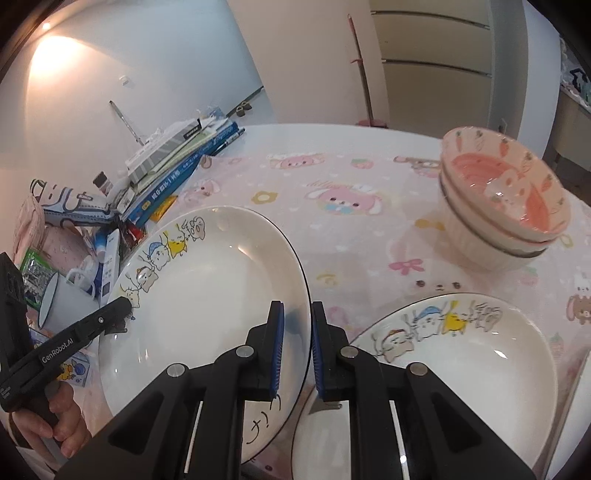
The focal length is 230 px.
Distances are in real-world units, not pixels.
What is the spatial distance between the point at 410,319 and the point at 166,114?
2625mm

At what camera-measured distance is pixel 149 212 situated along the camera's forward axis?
34.4 cm

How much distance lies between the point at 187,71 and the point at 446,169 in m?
2.890

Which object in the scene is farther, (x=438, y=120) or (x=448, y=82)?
(x=438, y=120)

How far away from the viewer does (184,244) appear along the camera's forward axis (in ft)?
0.628

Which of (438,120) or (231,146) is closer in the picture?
(231,146)

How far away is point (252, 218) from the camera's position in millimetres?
165

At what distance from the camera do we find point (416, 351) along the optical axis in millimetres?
129

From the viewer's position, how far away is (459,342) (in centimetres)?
11.9

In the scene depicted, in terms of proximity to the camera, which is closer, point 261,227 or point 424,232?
point 261,227

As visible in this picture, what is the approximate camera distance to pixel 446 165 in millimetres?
122

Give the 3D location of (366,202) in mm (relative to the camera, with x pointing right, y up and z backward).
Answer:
(76, 50, -231)

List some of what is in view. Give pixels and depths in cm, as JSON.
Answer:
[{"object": "cartoon plate", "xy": [207, 295], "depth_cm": 17.4}, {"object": "pink tablecloth", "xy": [296, 192], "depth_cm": 27.0}]

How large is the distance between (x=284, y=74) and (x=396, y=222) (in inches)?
63.44

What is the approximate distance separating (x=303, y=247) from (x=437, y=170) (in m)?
0.194

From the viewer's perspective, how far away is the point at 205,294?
17.5cm

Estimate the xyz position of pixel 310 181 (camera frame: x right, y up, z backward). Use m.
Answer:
(0.019, 0.084, -0.275)

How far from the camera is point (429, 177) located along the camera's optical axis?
22.7 centimetres
